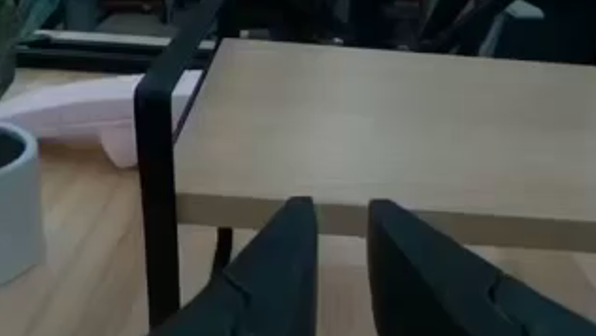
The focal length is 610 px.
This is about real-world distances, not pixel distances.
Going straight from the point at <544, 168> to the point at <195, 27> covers 6 in.
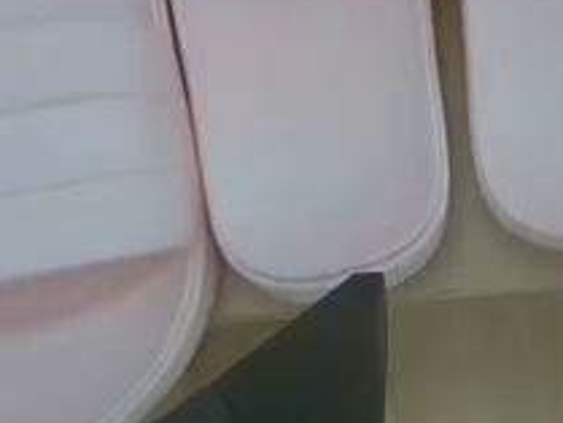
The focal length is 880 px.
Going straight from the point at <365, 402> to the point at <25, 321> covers 8 in.
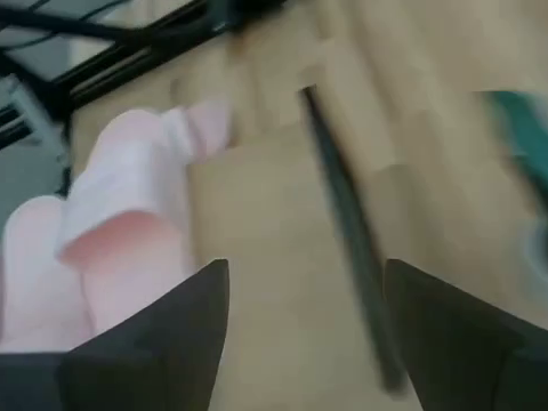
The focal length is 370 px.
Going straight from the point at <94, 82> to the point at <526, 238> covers 26 in.
